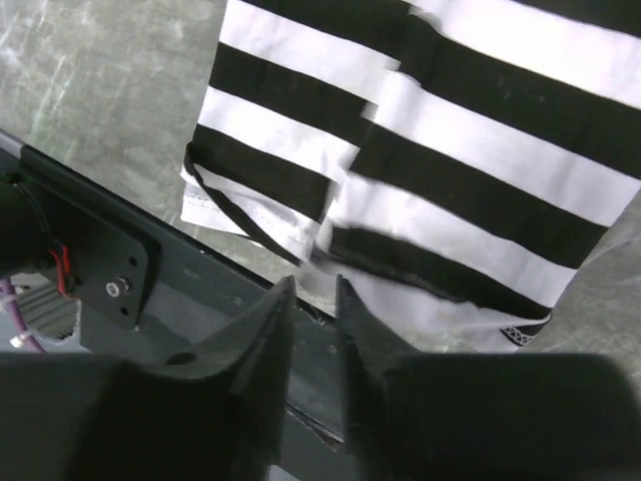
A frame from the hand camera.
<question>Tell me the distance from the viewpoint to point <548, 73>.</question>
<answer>14.5 centimetres</answer>
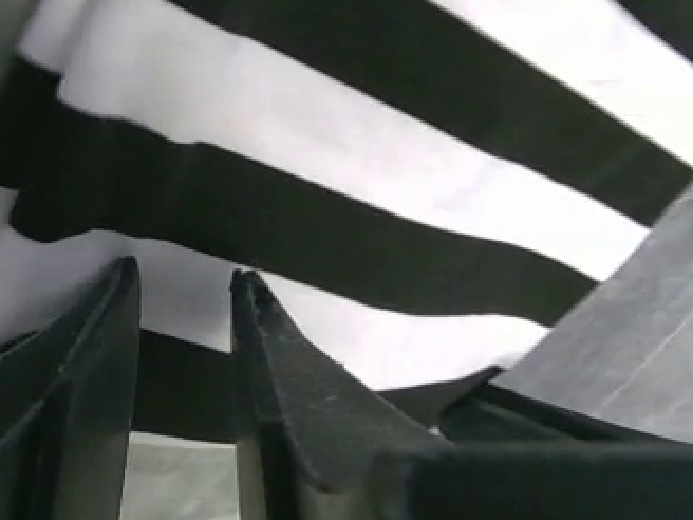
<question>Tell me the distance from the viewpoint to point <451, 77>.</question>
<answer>16.2 centimetres</answer>
